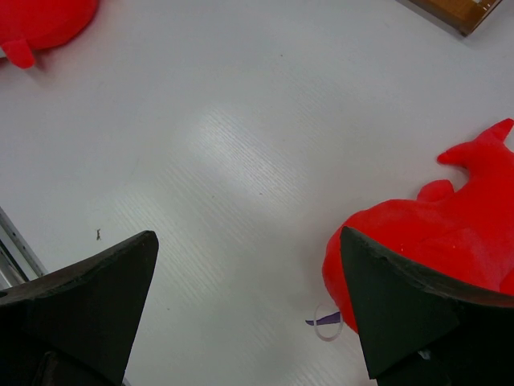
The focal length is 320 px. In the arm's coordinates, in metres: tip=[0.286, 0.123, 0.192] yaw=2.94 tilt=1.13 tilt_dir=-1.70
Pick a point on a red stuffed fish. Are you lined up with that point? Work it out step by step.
Red stuffed fish: pixel (458, 233)
Going straight down, the gripper lands at: (281, 257)
Error right in the picture ≈ 0.125 m
Error up in the picture ≈ 0.007 m
Picture right, in the arm's axes = (cos(yaw), sin(yaw)) = (cos(2.94), sin(2.94)) = (-0.980, 0.200)
Picture up, in the arm's axes = (-sin(yaw), cos(yaw)) = (-0.200, -0.980)
Move = error right × picture right + error up × picture up = 0.125 × (-0.980, 0.200) + 0.007 × (-0.200, -0.980) = (-0.124, 0.018) m
Target = tip + move = (0.286, 0.123) + (-0.124, 0.018) = (0.162, 0.141) m
Length of the move = √((-0.124)² + 0.018²) = 0.125 m
Lined up (within 0.02 m)? 0.125 ≥ 0.02, so no
